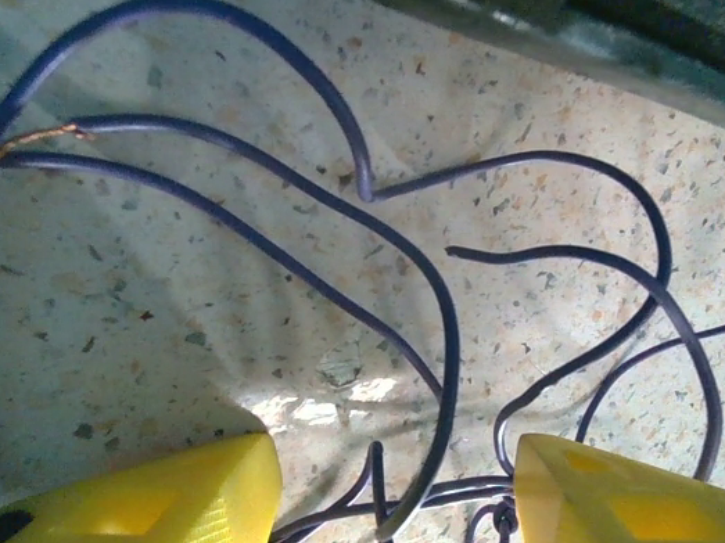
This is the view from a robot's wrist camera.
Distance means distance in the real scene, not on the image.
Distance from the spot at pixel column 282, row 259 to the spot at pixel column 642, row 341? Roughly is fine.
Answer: 10 cm
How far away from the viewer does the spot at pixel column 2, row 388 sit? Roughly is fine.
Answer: 7 cm
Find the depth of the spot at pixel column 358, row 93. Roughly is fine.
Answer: 8 cm
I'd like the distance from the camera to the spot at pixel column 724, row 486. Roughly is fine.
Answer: 19 cm
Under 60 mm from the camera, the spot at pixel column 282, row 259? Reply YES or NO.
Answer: NO
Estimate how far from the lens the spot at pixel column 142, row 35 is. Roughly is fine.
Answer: 6 cm
